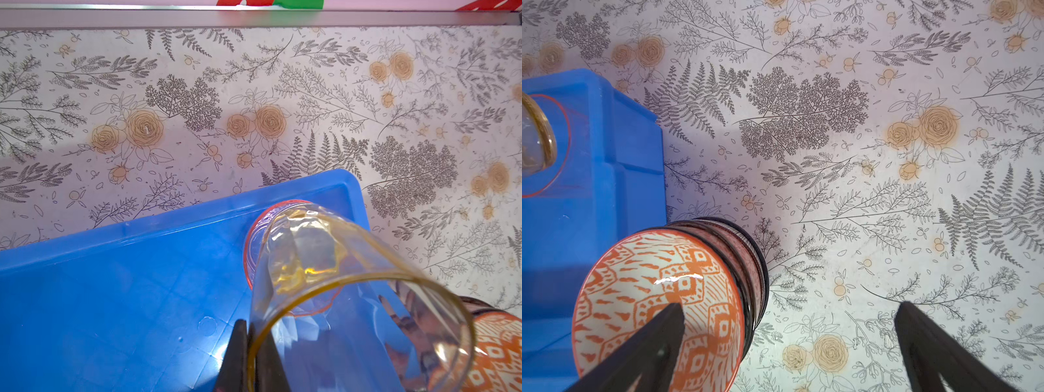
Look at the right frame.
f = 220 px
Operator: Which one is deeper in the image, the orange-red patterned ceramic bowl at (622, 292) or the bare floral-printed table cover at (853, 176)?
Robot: bare floral-printed table cover
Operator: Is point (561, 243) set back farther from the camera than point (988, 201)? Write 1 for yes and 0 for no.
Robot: 1
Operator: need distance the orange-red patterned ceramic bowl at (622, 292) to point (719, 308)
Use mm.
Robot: 75
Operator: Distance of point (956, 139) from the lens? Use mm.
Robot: 237
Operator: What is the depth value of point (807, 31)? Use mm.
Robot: 263
